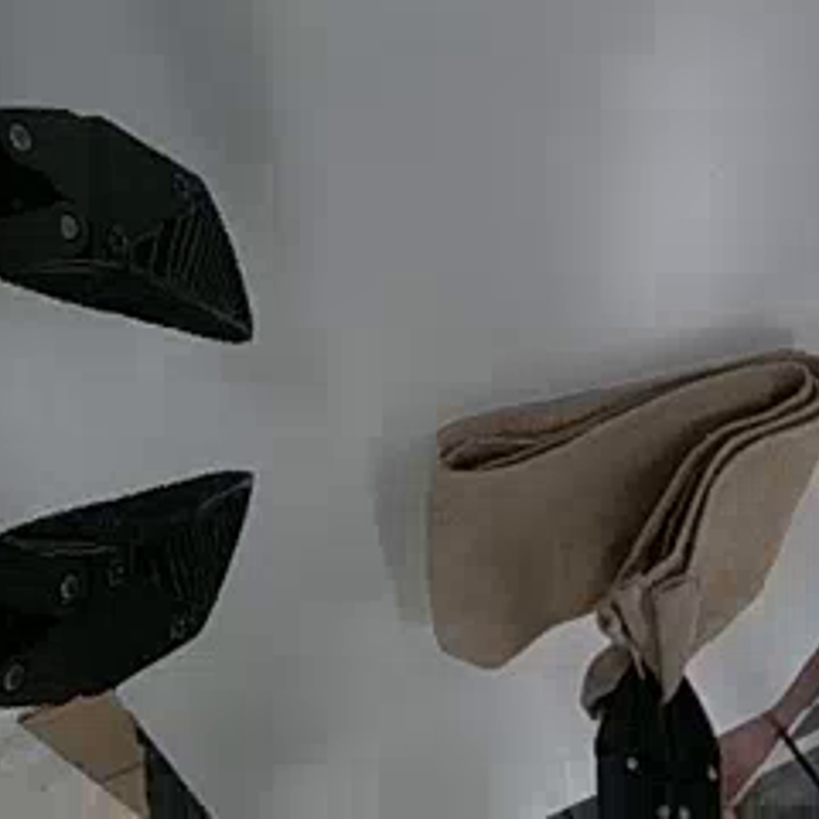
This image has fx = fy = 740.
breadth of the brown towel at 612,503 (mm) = 143
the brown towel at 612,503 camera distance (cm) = 38.0
